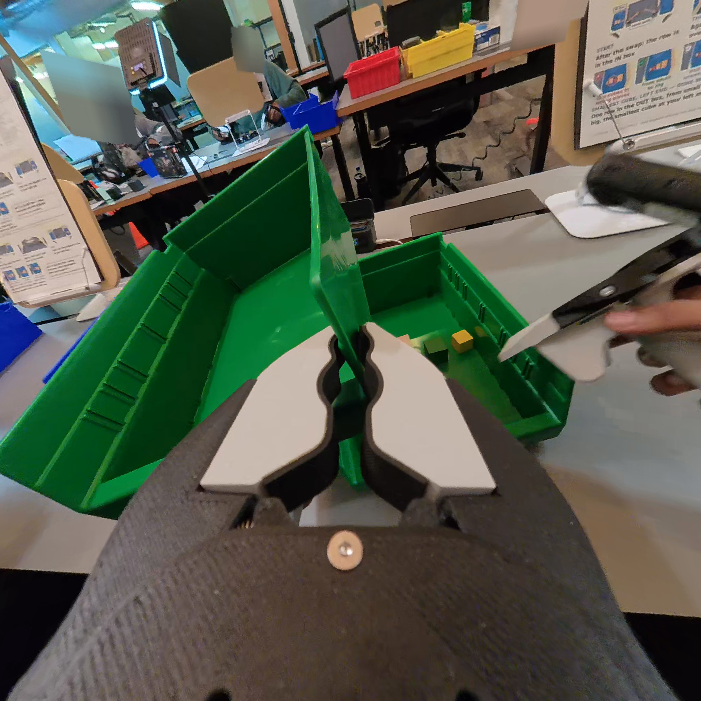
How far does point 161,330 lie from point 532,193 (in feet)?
2.392

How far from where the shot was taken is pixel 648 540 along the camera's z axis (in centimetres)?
23.8

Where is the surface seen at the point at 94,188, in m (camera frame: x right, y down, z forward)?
(-1.752, -1.106, 2.009)

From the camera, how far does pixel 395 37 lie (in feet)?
6.233

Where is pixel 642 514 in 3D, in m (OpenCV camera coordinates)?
(0.248, 0.139, 0.249)

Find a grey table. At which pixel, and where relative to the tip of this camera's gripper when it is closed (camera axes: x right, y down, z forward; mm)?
(606, 474), offset (239, 125, 129)

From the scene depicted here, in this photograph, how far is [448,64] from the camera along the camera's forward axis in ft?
4.553

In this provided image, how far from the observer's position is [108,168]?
2240 millimetres

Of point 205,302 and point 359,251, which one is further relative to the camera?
point 359,251

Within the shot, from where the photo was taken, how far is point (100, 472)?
184 mm

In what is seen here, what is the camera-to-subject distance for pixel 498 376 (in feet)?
1.152

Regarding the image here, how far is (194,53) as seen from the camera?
1.406 metres

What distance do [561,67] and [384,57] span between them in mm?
1737

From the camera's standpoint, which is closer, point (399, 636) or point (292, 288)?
point (399, 636)

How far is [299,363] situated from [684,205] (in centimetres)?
27.6

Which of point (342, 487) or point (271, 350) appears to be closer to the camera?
point (271, 350)

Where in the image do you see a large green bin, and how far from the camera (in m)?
(265,303), 0.320 m

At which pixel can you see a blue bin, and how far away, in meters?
[15,337], 0.774 meters

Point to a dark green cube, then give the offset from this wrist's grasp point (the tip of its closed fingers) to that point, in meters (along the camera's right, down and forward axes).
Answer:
(436, 347), offset (0.113, 0.006, 0.239)

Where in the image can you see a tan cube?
(405,338)

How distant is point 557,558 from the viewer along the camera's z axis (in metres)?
0.052

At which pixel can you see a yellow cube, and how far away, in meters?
(462, 340), 0.385 meters

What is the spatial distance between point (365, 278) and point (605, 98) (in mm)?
366
